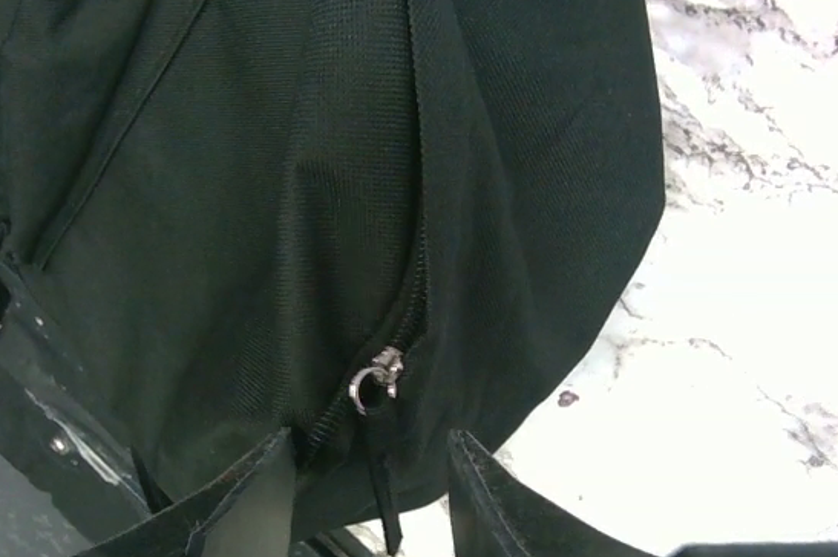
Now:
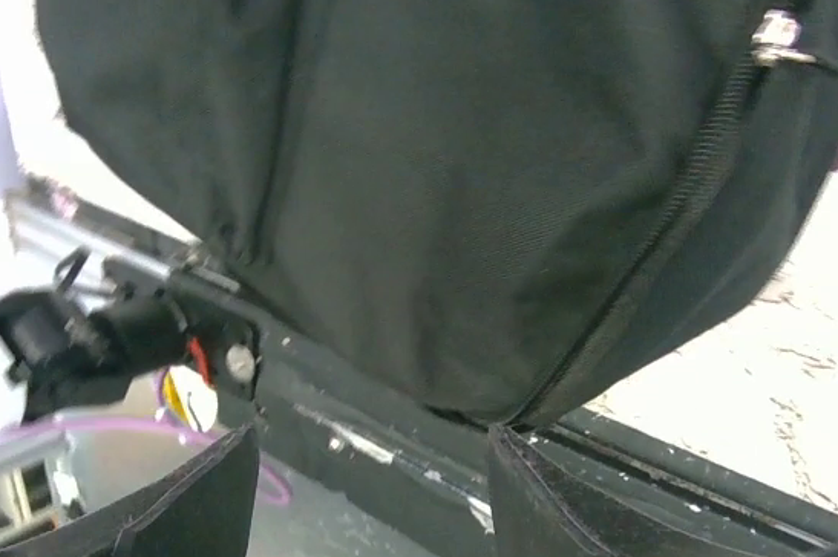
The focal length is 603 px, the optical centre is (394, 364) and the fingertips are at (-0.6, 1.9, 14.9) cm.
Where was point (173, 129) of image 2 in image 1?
out of view
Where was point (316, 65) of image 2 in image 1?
[137, 114]
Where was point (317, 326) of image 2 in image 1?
[80, 355]
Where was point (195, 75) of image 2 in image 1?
out of view
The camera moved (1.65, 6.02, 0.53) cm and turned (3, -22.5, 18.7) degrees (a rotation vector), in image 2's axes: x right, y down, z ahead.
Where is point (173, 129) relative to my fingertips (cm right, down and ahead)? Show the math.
Match in image 1: out of view, so can't triangulate
Depth by eye ≈ 28.6 cm
Right of the camera ≈ -10.6 cm
Down from the camera ≈ -11.3 cm
From the fingertips = (right, down, depth) − fingertips = (-10.6, -11.3, 28.6) − (-0.6, 1.9, 14.9) = (-10.0, -13.2, 13.7) cm
Is that point where the fingertips would close? no
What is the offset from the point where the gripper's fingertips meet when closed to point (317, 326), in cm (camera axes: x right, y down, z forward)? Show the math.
Match in image 1: (80, 355)
Lens distortion: small
Corrected for the turn = (80, 355) rotated by (-3, 22.5, -18.7) degrees = (354, 440)
Shift in y = 440 − 326 = 114 px
Pixels from centre = 440 − 364 = 76 px
Depth = (focal length × move down − pixels from centre × move ahead) ÷ shift = (603 × 6.02 − 76 × 0.53) ÷ 114 = (3630.06 − 40.28) ÷ 114 = 3589.78 ÷ 114 = 31.5 cm
Right of the camera = (x − centre x) × depth ÷ focal length = (317 − 394) × 31.5 ÷ 603 = -4.0 cm
Down from the camera = (y − centre y) × depth ÷ focal length = (326 − 364) × 31.5 ÷ 603 = -2.0 cm
From the fingertips = (right, down, depth) − fingertips = (-4.0, -2.0, 31.5) − (-0.6, 1.9, 14.9) = (-3.4, -3.9, 16.6) cm
Is that point where the fingertips would close? no
